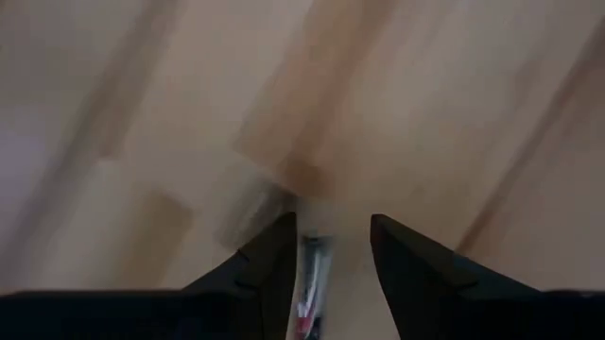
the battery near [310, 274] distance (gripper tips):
0.02 meters
